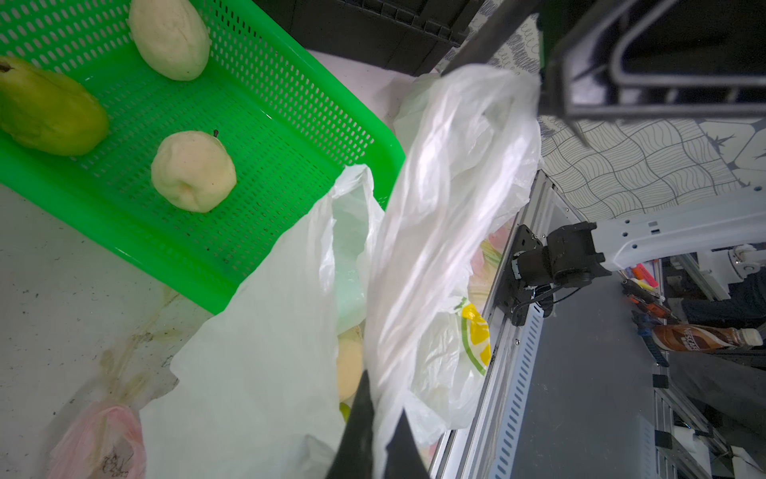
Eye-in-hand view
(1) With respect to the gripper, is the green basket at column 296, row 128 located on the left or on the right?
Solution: left
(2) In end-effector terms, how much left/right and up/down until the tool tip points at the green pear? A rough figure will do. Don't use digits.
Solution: left twenty-six centimetres and up seven centimetres
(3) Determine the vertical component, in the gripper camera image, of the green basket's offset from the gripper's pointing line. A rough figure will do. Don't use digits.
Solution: up four centimetres
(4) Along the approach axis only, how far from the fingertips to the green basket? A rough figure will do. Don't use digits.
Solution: thirty-three centimetres
